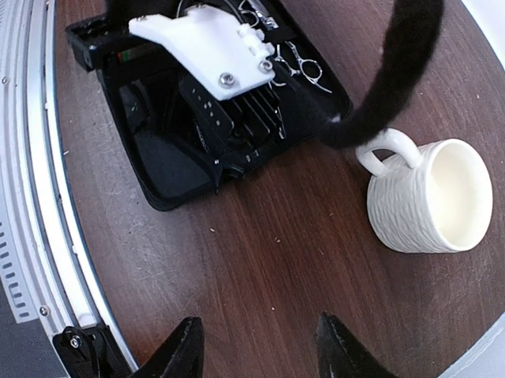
> Along the camera's axes (x right, y down, z forward), how many centimetres is the ribbed cream mug from the gripper's fingertips in x, in y, and in z? Make each value positive if it lies on that axis's positive side of the fingertips.
(12.2, -4.2, 7.0)
